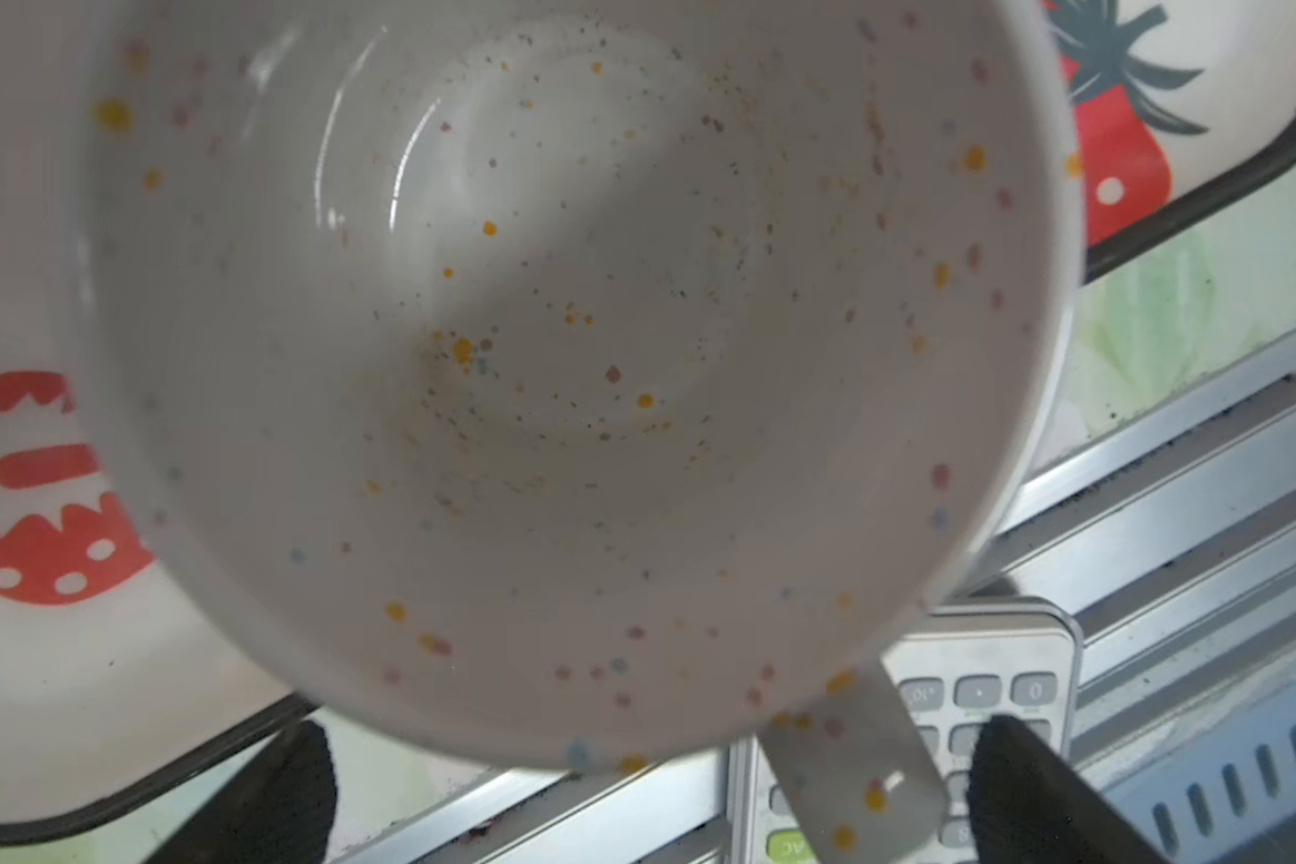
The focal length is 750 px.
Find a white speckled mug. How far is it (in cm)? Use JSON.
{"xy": [568, 208], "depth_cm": 14.6}
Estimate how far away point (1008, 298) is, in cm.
7.5
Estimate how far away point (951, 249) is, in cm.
8.3
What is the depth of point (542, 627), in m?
0.09
